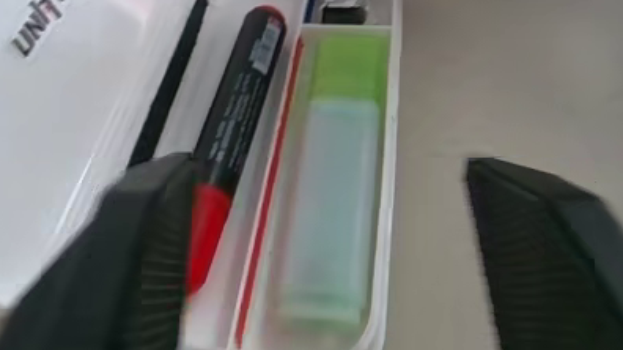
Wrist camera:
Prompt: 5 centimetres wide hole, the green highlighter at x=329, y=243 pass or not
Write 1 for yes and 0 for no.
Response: 1

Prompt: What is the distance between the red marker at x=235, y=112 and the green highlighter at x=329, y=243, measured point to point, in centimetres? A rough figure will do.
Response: about 6 centimetres

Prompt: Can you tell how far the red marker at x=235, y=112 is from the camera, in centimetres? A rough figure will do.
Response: about 21 centimetres

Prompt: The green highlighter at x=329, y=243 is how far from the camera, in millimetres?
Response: about 184 millimetres

